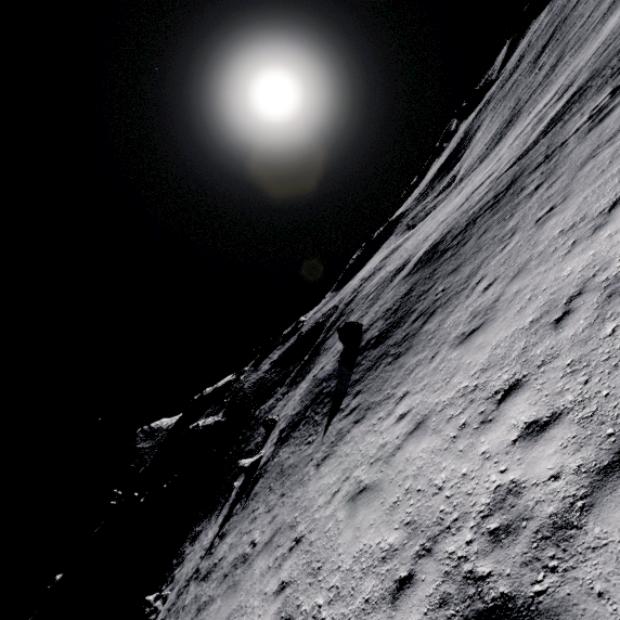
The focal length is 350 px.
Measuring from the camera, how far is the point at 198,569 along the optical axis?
15.2 meters

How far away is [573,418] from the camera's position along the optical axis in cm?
341

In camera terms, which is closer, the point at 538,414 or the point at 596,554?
the point at 596,554

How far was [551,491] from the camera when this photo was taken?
303 cm

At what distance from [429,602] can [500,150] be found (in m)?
29.4

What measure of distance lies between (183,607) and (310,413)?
8.60m

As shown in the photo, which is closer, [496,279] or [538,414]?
[538,414]

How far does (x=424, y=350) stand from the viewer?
9.94 metres

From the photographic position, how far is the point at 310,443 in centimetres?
1323

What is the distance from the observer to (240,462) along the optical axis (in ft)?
69.4

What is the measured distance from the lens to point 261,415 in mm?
33668

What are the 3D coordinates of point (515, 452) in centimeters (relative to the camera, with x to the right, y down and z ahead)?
(233, 161, 379)

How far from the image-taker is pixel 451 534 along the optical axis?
147 inches

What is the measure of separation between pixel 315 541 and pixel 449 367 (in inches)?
175

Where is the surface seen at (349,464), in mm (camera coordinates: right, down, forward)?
(995, 3800, 8399)

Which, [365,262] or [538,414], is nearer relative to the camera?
[538,414]

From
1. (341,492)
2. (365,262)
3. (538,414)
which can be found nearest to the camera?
(538,414)

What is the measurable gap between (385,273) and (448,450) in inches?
865

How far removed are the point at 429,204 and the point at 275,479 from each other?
39859mm

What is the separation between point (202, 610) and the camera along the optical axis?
10.2 m

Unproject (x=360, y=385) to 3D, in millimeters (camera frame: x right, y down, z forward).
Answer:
(1964, 2895, 13117)

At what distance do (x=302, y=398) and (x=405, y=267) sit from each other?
10478 millimetres

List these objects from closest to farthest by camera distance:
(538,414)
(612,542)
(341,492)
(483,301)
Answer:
1. (612,542)
2. (538,414)
3. (341,492)
4. (483,301)
